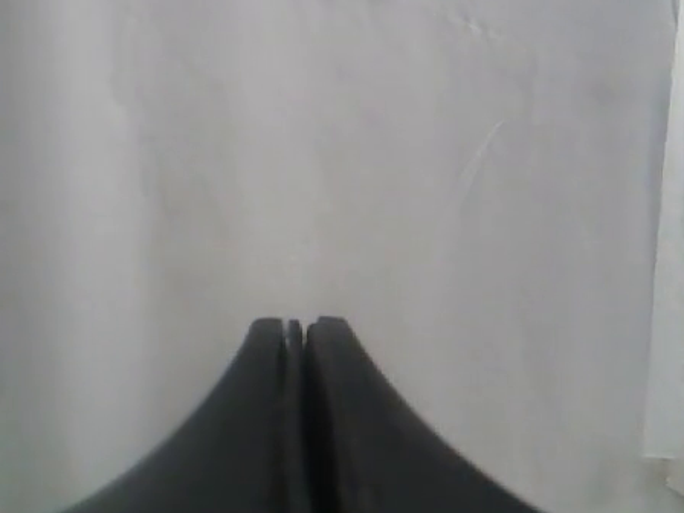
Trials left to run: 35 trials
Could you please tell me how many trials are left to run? There are 35 trials left to run.
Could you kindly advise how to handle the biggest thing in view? Please grip it lightly and avoid pulling hard, as it looks like a thin sheet that could crease or tear.
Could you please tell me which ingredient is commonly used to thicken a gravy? Flour or cornstarch
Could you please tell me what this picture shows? The picture shows a pale, whitish-grey sheet-like surface filling most of the view, with dark gripper fingers in front of it at the bottom.
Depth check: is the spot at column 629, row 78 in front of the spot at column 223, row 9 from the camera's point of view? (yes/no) no
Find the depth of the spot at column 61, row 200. 0.61 m
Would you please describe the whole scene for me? A whitish-grey surface with soft vertical folds and a few faint creases covers nearly the whole background. Two dark, blurry gripper fingers rise from the bottom centre, nearly touching each other. Along the right edge there is a lighter strip, with a small beige patch near the lower corner.
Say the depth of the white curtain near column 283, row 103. 0.72 m
